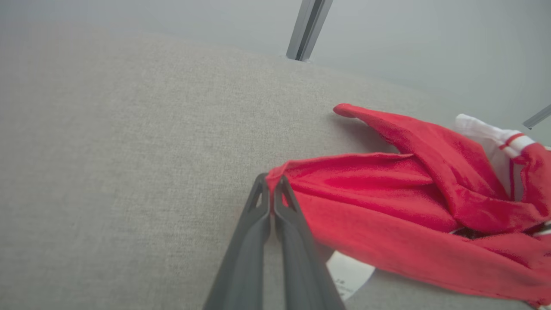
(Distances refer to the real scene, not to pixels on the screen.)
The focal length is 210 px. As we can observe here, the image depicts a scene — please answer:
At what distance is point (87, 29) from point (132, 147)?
0.751ft

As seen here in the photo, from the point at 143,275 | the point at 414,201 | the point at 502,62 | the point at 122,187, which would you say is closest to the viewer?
the point at 143,275

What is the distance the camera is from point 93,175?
0.141m

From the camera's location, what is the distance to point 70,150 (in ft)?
0.482

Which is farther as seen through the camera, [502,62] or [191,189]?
[502,62]

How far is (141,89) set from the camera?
7.87 inches

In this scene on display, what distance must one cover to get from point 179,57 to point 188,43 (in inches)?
1.91

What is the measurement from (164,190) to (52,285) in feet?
0.246

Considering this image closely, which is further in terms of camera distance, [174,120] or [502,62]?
[502,62]

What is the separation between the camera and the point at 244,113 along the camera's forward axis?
0.696ft

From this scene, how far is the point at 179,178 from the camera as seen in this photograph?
0.505 feet

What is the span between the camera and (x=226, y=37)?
0.549 metres

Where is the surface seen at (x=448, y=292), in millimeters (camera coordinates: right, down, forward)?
(133, 98, 155)

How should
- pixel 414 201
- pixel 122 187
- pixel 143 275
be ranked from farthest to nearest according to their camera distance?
pixel 414 201 → pixel 122 187 → pixel 143 275

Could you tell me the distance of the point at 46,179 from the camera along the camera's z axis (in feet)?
0.432

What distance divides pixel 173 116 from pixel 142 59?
0.356 ft

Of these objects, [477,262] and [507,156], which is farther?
[507,156]

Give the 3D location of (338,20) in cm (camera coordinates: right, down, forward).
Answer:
(16.3, -37.7, 53.7)

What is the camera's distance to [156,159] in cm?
15.8

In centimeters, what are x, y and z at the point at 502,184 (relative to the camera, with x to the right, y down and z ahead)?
(20.5, 1.7, 18.2)

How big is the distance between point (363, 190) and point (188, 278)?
14.1 centimetres

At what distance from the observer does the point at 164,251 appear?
0.126 metres

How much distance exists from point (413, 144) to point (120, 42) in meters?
0.348
